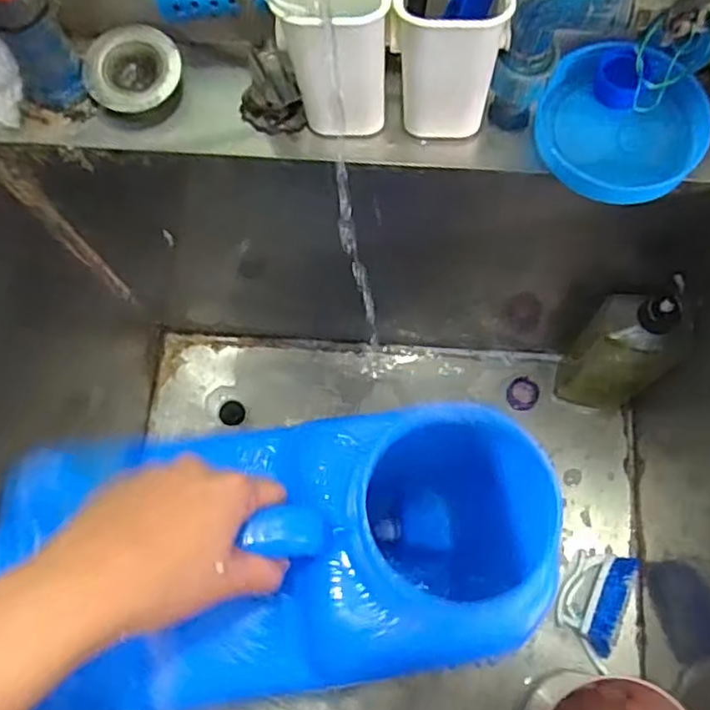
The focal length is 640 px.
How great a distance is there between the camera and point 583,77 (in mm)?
481

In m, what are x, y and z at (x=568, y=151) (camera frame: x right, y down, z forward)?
(0.160, -0.150, 0.472)

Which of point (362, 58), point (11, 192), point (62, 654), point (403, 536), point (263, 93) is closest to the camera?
point (62, 654)

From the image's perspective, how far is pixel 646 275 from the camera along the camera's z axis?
2.103 ft

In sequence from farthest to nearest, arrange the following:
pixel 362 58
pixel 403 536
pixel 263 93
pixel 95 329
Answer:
pixel 95 329 → pixel 403 536 → pixel 263 93 → pixel 362 58

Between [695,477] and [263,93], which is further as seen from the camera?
[695,477]

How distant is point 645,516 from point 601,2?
1.938 ft

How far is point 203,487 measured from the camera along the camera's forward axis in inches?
11.99

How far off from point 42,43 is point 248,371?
462mm

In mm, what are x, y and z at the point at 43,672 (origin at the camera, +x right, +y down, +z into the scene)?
(-114, 117, 239)

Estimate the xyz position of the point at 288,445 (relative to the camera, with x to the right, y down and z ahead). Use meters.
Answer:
(-0.041, 0.059, 0.407)

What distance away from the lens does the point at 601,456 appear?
0.784m

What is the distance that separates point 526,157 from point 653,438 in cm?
45.4

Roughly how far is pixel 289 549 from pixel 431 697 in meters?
0.486

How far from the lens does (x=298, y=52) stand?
411 millimetres

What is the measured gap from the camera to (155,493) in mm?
295

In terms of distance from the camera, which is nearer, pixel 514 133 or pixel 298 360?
pixel 514 133

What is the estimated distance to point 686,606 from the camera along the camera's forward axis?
2.296ft

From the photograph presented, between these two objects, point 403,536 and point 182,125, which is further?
point 403,536

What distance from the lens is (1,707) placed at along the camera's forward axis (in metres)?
0.232

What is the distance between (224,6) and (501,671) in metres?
0.698

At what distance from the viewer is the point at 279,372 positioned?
0.860 metres

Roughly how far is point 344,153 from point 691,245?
33.5 centimetres
